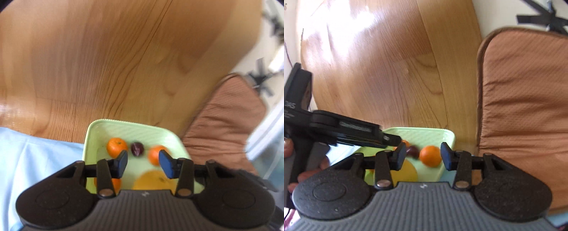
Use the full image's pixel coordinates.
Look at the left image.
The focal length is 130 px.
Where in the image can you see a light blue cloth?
[26, 160]

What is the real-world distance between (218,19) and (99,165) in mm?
237

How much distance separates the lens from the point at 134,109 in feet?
0.83

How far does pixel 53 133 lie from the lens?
20.3 cm

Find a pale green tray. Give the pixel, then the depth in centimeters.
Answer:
[124,128], 23.8 centimeters

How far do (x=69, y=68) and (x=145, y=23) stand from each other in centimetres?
12.7

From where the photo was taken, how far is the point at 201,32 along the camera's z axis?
149 millimetres

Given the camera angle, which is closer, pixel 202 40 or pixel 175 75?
pixel 202 40

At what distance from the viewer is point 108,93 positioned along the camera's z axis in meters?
0.22

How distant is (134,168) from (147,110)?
11.3cm

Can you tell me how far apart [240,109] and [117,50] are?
320 millimetres

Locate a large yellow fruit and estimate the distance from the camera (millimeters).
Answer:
(153,180), 153 millimeters

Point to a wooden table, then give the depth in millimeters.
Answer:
[115, 61], 176 millimeters

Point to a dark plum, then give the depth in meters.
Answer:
[137, 148], 0.229 meters

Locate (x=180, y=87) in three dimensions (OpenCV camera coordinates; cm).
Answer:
(6.4, -6.4, 23.4)

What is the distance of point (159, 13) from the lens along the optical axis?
127mm

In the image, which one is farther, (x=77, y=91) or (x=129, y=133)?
(x=129, y=133)

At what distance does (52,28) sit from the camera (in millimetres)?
112

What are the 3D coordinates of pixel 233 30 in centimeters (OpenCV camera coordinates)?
(14.3, -14.9, 13.9)

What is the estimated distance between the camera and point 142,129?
25.1 cm

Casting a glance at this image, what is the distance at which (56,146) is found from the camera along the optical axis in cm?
18.7

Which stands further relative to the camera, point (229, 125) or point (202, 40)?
point (229, 125)
